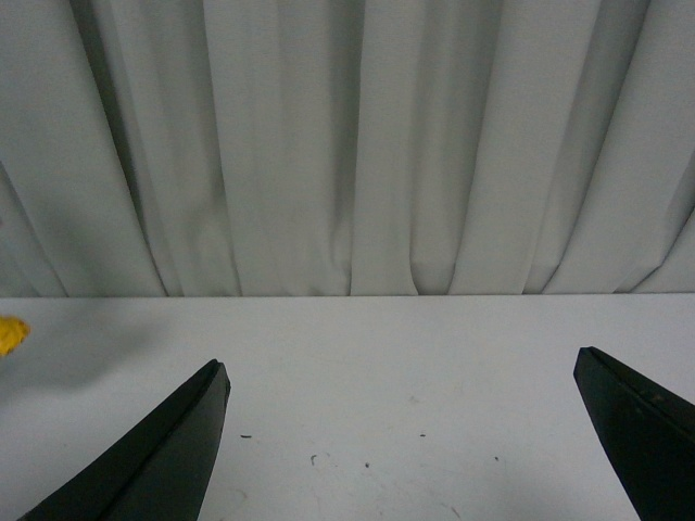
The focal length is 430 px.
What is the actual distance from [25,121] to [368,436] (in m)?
0.458

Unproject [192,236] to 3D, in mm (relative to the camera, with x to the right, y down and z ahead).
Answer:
(-188, -36, 523)

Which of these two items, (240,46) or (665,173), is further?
(665,173)

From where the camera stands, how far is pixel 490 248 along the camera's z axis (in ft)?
1.676

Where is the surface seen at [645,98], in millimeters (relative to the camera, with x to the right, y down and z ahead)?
(280, -158, 402)

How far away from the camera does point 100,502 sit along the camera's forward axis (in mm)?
61

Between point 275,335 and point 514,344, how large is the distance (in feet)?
0.913

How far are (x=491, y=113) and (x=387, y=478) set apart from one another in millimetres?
341

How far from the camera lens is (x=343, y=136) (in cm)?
45.2

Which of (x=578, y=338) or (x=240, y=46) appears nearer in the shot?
(x=240, y=46)

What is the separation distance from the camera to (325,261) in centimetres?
54.1

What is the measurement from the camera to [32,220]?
1.641ft

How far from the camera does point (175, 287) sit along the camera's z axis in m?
0.577

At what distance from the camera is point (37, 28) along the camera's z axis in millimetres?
387

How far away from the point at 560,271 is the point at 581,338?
87 millimetres

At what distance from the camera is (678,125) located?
415mm

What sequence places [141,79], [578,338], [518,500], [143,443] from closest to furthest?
[143,443], [518,500], [141,79], [578,338]
